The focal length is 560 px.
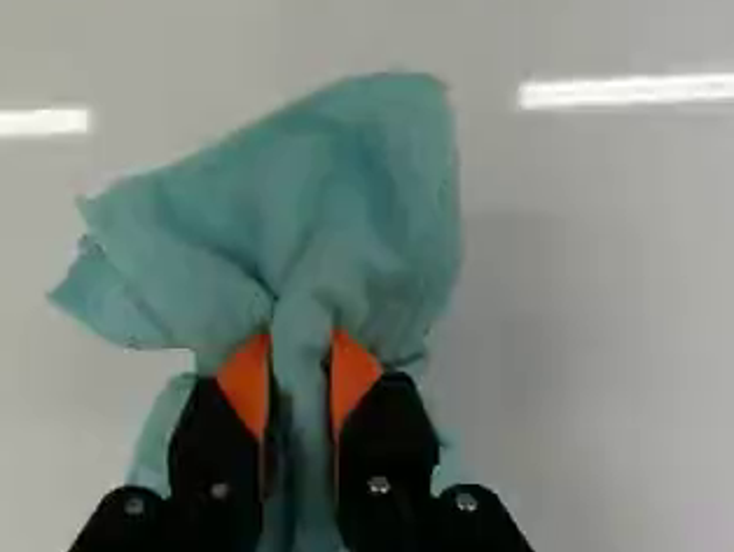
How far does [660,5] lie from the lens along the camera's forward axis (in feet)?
1.052

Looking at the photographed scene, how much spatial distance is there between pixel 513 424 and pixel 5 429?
26.8 centimetres

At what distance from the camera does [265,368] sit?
12.9 centimetres

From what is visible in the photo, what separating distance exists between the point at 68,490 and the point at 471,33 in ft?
1.082

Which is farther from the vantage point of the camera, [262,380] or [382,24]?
[382,24]

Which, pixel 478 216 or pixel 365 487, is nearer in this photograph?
pixel 365 487

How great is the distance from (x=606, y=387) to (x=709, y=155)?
0.133 meters

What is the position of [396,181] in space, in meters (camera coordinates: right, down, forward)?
(0.007, -0.026, 0.152)

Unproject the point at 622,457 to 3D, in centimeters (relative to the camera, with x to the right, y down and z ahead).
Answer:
(12.4, 8.9, 29.4)

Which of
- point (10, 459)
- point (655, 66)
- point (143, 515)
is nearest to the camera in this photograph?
point (143, 515)

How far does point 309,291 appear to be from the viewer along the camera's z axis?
14.0 centimetres

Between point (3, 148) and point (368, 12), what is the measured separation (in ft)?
0.740

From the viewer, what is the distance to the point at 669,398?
29.8cm

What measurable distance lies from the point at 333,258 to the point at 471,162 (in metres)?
0.183

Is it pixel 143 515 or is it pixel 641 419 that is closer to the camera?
pixel 143 515

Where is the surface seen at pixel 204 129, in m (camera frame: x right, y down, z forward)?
(-0.093, -0.083, 0.303)

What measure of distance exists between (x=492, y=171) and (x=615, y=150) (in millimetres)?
65

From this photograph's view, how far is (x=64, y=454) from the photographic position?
0.921 ft

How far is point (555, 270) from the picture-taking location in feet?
0.992

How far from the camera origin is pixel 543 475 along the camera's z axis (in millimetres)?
290

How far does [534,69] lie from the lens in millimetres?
314

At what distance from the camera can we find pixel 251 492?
0.109 m

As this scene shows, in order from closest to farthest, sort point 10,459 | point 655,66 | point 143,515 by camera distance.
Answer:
point 143,515 → point 10,459 → point 655,66
